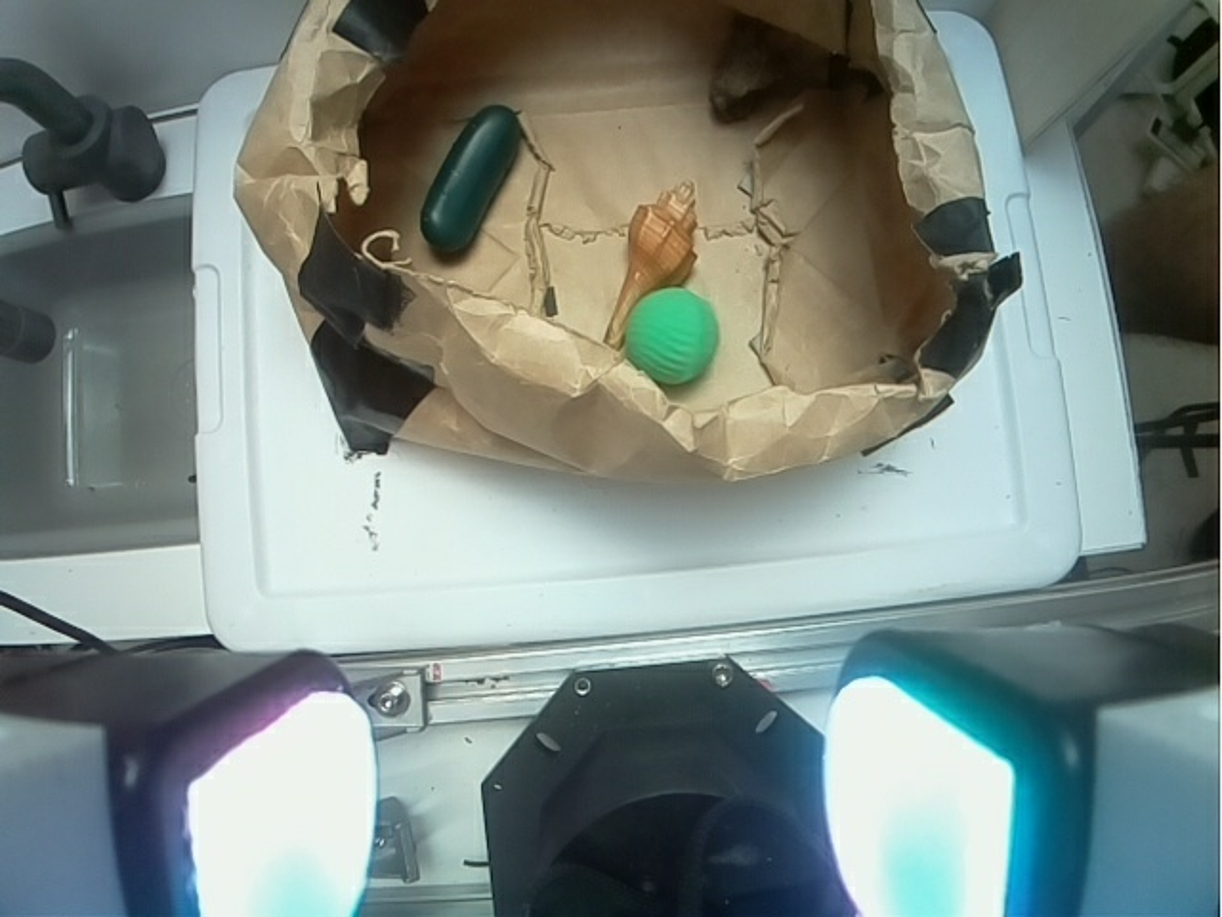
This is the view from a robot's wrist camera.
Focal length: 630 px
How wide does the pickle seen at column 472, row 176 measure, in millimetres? The breadth of the pickle seen at column 472, row 176 is about 27 mm.
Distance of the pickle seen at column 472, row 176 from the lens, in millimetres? The pickle seen at column 472, row 176 lies at roughly 273 mm from the camera.
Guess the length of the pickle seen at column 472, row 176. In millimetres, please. A ruler laid along the pickle seen at column 472, row 176 would read about 73 mm.
